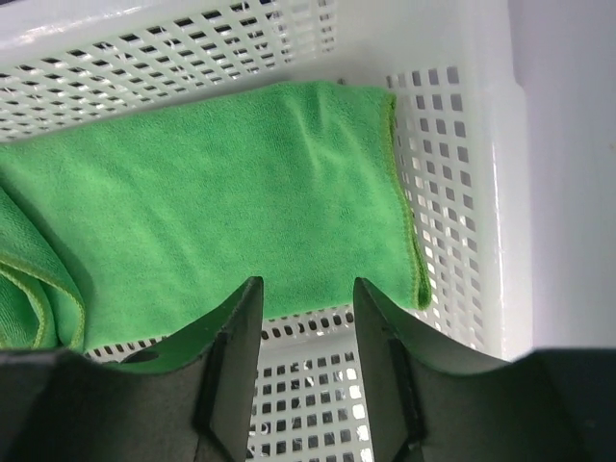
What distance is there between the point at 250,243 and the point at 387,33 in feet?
0.458

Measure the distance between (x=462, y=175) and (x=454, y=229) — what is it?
0.112 feet

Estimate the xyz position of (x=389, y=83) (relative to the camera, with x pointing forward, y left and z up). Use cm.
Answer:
(20.8, -4.3, 8.4)

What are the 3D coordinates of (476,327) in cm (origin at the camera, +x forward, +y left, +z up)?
(19.7, -8.7, -4.9)

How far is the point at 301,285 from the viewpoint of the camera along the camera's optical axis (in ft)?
0.821

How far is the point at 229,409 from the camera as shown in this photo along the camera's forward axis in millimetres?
85

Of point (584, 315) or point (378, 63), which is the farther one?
point (584, 315)

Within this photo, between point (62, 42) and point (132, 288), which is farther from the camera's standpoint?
point (132, 288)

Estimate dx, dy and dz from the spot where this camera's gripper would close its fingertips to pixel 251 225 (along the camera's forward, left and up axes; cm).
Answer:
(8.4, 3.5, 2.5)

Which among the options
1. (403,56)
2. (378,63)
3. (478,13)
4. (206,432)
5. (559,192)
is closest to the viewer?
(206,432)

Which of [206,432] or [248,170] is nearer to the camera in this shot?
[206,432]

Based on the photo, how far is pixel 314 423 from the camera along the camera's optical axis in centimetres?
24.6

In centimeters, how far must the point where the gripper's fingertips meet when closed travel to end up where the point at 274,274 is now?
10.0

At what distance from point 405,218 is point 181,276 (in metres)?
0.148

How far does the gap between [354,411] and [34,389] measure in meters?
0.242

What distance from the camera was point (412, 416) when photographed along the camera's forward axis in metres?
0.063

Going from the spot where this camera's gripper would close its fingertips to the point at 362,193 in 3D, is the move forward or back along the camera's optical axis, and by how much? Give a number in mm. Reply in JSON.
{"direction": "forward", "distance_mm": 80}

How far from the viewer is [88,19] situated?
127mm

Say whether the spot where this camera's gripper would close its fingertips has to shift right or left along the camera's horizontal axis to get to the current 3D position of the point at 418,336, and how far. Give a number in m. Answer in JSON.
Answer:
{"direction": "right", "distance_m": 0.026}

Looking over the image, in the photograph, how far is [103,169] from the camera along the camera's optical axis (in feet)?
0.710

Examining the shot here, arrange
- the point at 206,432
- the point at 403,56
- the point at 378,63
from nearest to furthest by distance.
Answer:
1. the point at 206,432
2. the point at 403,56
3. the point at 378,63

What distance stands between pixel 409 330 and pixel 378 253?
6.10 inches

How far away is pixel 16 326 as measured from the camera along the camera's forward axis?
245 millimetres

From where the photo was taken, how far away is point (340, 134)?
0.217m

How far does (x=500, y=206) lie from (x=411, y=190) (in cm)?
8.6

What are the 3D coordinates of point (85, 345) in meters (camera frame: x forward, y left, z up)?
(0.268, 0.163, -0.079)

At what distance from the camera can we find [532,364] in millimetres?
34
